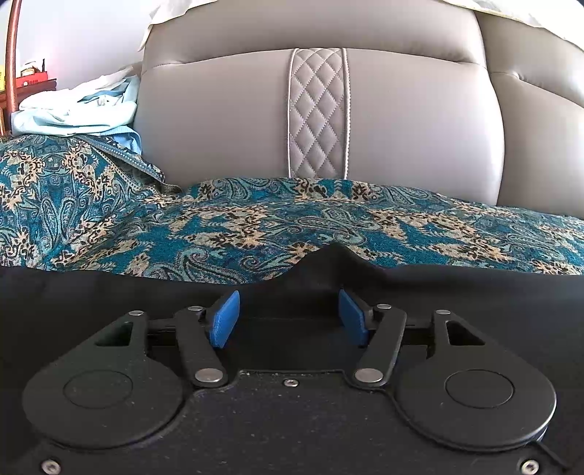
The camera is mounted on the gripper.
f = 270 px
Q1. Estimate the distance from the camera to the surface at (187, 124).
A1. 399 mm

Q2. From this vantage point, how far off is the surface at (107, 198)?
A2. 333 mm

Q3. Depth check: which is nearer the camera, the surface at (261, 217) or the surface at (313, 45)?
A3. the surface at (261, 217)

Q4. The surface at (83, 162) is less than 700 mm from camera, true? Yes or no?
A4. yes

